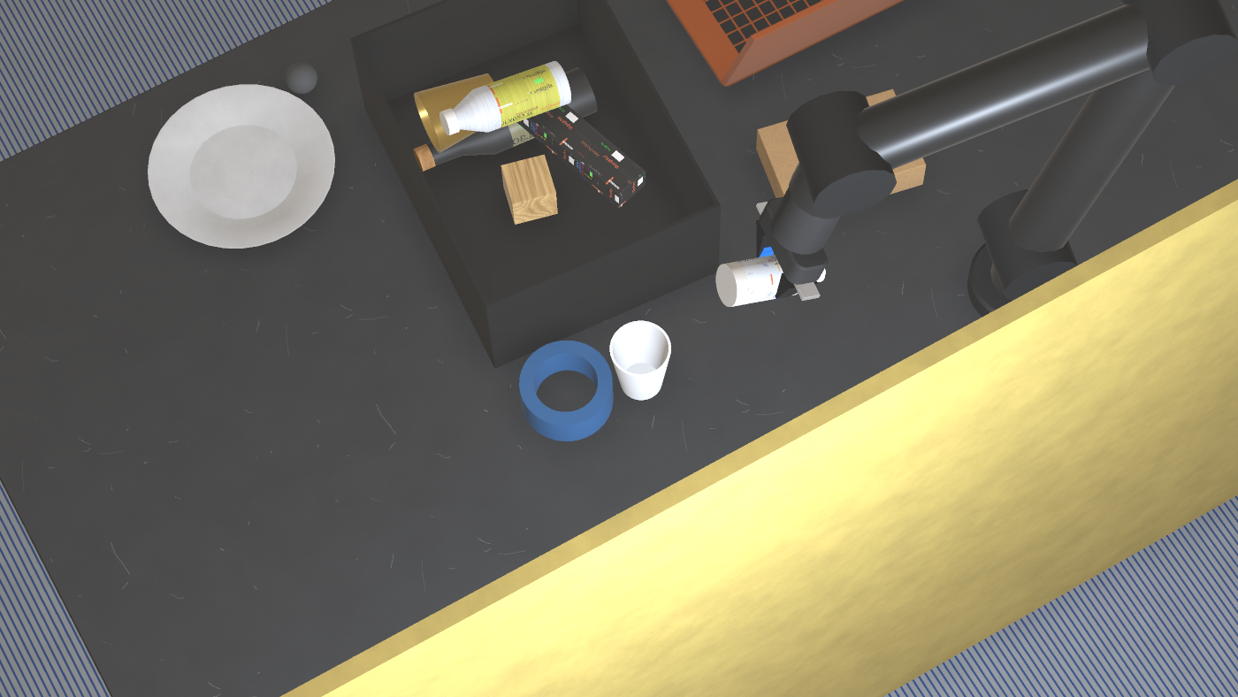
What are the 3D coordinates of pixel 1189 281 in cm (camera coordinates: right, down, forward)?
(62.1, -7.3, 290.9)

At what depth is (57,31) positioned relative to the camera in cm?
422.5

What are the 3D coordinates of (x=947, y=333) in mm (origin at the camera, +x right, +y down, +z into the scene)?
(397, -19, 3229)

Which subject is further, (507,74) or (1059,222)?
(507,74)

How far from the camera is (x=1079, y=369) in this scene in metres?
2.960

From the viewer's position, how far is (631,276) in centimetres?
317.2

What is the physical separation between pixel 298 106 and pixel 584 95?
36.2 cm

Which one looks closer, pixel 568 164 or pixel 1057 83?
pixel 1057 83

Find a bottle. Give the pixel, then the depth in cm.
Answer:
[509,100], 319.6 cm

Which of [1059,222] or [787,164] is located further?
[787,164]

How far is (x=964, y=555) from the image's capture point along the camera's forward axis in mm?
3346

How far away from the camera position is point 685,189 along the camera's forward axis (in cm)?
323.4

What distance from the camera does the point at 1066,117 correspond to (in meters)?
3.353

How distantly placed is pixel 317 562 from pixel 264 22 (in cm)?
135.9

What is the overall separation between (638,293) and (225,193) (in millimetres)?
539

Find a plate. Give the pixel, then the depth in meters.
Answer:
[240, 166], 3.340 meters

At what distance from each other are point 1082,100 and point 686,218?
0.587 m

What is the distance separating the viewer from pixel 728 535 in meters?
2.797

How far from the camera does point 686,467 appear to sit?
3.161m
